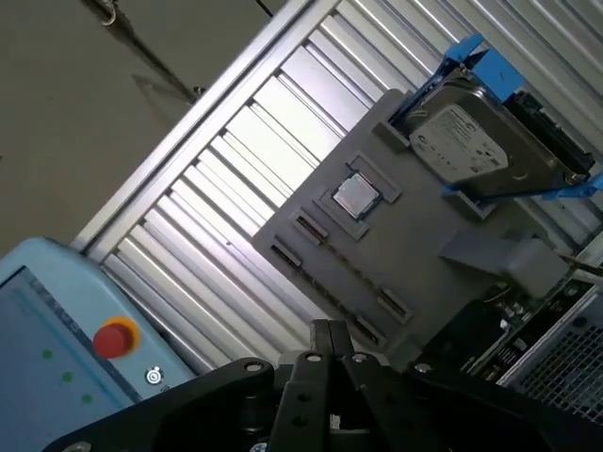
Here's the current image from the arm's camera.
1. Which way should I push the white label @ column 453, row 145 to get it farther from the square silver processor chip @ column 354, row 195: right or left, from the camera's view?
right
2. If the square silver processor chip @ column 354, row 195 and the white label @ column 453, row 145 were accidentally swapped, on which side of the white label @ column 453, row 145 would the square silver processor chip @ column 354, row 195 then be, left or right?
right
